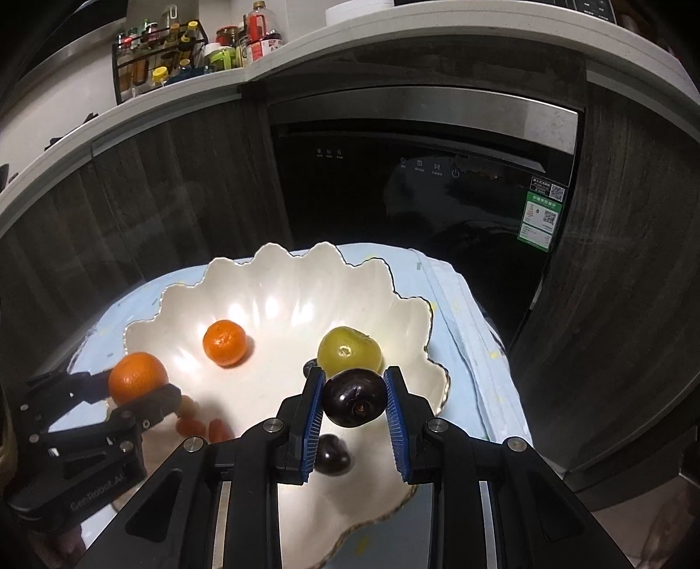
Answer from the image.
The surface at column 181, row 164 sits 43.6 centimetres from the camera.
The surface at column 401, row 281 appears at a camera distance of 30.0 centimetres.
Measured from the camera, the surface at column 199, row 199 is 50.9 centimetres away.
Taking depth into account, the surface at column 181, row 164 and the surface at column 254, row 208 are 23.0 centimetres apart.
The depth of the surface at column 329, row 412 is 10.4 centimetres.
